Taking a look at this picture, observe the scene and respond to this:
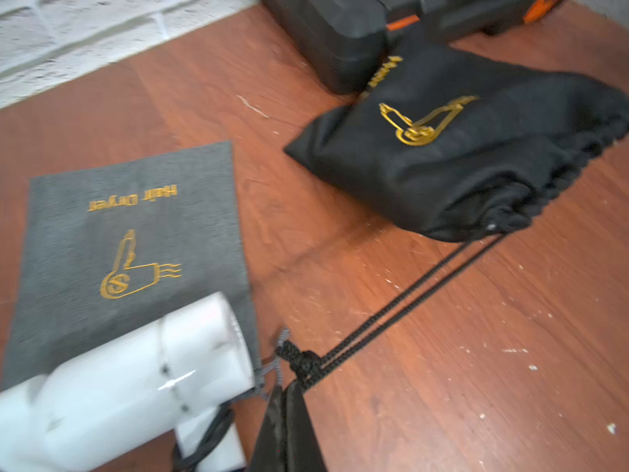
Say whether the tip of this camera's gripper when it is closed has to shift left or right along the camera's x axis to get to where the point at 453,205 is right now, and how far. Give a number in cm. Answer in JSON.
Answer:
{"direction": "right", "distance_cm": 10.1}

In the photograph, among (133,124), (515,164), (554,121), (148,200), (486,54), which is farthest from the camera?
(486,54)

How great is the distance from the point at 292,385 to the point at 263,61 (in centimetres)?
39.3

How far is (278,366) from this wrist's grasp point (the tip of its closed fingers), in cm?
12.6

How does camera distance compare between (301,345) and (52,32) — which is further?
(52,32)

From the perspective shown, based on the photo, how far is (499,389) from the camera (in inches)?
8.61

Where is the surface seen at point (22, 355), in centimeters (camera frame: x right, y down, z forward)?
(-24.7, 9.4, 19.6)

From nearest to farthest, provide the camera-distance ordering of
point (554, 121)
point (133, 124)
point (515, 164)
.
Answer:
point (515, 164) < point (554, 121) < point (133, 124)

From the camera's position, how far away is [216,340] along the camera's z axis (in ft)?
0.503

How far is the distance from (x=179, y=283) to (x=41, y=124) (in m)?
0.290

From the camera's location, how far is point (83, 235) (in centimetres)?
24.2

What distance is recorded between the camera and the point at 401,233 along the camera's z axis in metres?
0.268

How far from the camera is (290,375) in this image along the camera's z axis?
20.9cm

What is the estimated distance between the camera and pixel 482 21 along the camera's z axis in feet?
1.136

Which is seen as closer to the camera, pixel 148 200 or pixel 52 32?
pixel 148 200

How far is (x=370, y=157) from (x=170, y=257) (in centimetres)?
19.8

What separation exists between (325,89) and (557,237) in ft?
0.947

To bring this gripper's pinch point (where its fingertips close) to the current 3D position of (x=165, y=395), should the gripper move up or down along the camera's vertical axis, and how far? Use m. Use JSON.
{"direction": "down", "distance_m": 0.034}

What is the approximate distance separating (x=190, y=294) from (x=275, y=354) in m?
0.091

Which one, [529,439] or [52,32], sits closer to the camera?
[529,439]

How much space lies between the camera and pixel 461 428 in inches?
8.10

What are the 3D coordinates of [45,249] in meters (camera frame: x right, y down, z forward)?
(-0.266, 0.013, 0.234)

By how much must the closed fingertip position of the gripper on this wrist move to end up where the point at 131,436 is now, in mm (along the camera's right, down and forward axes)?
(-98, 57, 49)

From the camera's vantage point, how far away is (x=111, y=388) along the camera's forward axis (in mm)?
138

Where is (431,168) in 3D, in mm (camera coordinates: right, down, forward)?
(84, -46, 206)

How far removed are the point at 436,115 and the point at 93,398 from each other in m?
0.309

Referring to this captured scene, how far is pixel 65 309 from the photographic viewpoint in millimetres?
212
